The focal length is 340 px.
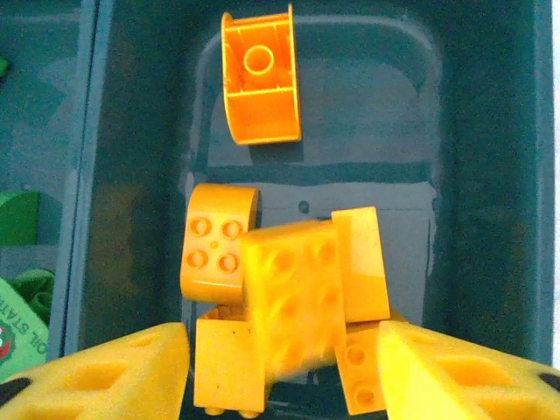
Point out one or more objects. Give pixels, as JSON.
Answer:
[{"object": "blurred yellow brick", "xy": [297, 297]}]

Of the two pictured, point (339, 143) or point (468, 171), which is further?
point (339, 143)

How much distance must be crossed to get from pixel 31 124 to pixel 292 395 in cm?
21.9

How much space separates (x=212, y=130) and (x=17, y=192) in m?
0.117

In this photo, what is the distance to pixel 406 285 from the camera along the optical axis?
0.174m

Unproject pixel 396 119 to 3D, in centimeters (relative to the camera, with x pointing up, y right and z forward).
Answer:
(4.9, 6.4, 18.2)

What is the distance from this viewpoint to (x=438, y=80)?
0.177 metres

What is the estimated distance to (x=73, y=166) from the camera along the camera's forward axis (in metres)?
0.132

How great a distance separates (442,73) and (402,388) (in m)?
0.159

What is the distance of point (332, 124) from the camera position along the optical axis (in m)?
0.186

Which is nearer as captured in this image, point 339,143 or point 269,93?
point 269,93

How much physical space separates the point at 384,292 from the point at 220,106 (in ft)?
0.426

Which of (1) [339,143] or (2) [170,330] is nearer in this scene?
(2) [170,330]

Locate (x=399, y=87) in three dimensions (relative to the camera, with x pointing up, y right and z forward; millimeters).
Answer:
(66, 66, 182)

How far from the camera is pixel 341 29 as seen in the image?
0.186m

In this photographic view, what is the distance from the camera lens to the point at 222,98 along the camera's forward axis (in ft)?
0.630

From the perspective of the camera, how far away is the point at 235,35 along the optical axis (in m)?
0.152

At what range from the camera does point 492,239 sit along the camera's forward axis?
0.432 ft
